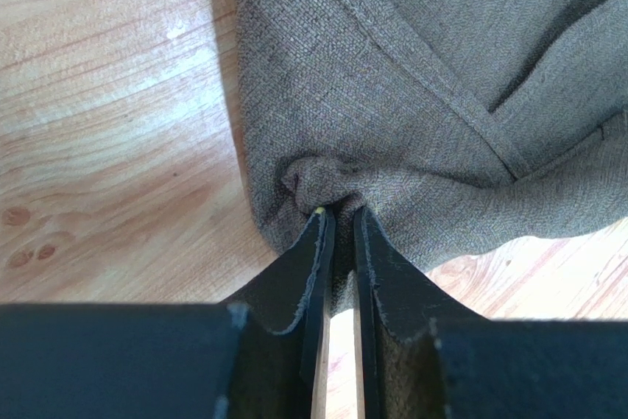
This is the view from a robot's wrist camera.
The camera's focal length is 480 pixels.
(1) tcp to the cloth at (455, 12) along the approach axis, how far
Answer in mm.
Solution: 70
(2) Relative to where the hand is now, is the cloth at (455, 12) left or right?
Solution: right
